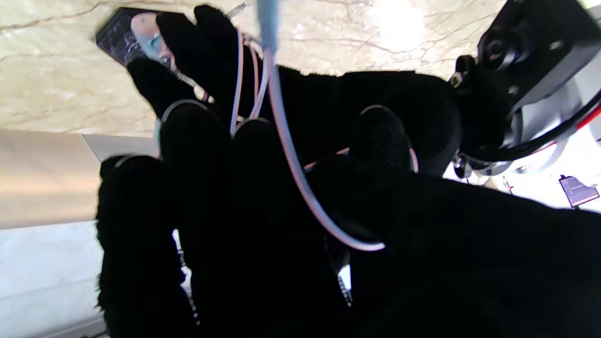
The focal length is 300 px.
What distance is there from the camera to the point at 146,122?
0.47 metres

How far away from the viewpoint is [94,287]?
453 millimetres

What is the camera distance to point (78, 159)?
47.8cm

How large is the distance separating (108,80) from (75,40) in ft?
0.24

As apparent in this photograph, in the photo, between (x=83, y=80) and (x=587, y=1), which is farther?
(x=587, y=1)

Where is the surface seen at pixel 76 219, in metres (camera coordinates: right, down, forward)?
(-0.336, 0.076, 0.459)

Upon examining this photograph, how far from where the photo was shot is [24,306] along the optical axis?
0.39 m

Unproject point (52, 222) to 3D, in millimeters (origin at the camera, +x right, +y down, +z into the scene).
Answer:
(-354, 76, 435)

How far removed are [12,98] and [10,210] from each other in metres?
0.16

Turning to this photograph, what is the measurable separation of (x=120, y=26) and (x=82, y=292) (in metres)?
0.38

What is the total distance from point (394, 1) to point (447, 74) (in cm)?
28.0

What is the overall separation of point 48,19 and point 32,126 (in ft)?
0.73

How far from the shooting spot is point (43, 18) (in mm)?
249

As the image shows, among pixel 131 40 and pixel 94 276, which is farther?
pixel 94 276

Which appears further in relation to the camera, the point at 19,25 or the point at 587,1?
the point at 587,1

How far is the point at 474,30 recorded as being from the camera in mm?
428

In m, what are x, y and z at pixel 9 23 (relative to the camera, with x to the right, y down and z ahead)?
(-0.240, -0.120, 0.245)

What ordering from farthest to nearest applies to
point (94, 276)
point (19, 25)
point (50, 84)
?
point (94, 276), point (50, 84), point (19, 25)

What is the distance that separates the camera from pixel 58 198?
0.45m

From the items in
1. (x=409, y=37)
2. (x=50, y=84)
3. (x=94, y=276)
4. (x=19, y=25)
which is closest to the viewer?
(x=19, y=25)

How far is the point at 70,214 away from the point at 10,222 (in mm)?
67

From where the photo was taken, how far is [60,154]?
0.46 metres

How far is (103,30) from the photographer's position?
10.74 inches
